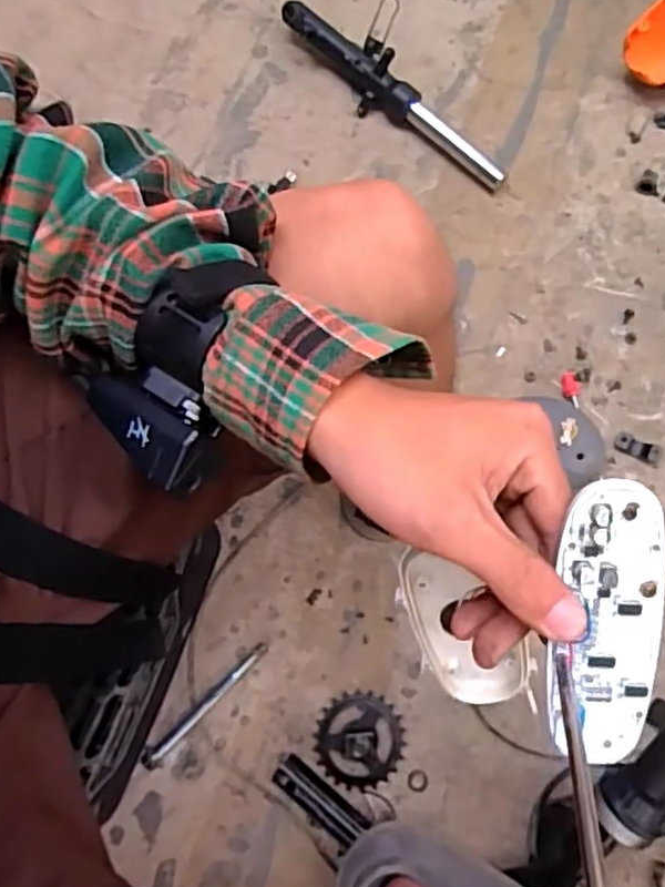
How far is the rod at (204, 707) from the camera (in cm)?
72.6
